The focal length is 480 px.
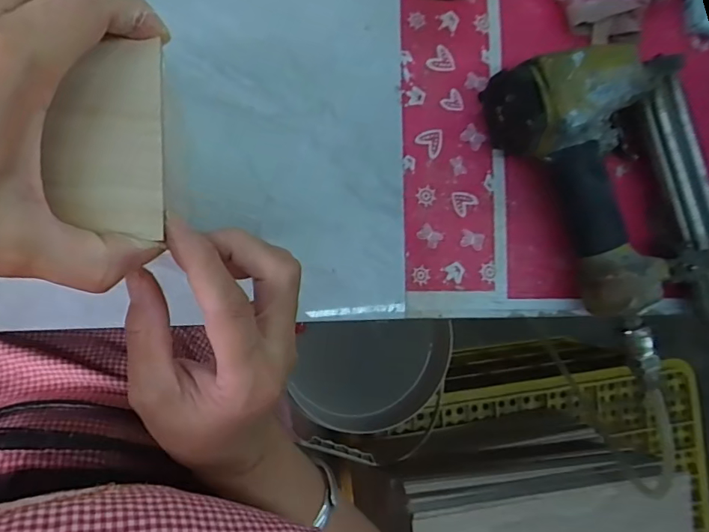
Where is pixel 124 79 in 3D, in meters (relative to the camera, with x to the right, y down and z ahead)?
(-0.097, -0.079, 0.195)

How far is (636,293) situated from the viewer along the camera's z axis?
1.143 ft

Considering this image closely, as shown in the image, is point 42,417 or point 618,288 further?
point 618,288

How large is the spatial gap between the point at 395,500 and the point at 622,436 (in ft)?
1.787

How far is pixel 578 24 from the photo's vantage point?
0.404 metres

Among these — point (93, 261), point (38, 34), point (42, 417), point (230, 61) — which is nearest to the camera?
point (38, 34)

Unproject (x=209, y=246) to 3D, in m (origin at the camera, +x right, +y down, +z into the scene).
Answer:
(-0.064, -0.008, 0.205)

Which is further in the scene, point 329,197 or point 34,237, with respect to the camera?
point 329,197

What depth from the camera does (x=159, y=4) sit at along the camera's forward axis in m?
0.320

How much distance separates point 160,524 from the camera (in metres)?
0.189

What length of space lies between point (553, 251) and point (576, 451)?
0.363 metres

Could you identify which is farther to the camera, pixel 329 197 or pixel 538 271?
pixel 538 271

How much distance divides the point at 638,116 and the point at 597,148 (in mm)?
57

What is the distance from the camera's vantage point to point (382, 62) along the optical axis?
355mm

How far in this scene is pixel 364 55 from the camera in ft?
1.154

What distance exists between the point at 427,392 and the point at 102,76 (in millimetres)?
622

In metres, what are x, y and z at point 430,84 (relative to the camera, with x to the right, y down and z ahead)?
(0.058, -0.142, 0.380)

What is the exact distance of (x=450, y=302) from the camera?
37.0cm

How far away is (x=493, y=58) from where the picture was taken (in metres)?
0.393

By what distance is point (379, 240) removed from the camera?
346 mm

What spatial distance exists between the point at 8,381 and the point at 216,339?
225mm

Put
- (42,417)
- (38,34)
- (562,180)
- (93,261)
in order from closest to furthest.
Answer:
(38,34) < (93,261) < (42,417) < (562,180)

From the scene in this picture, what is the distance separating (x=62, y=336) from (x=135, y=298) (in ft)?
0.593
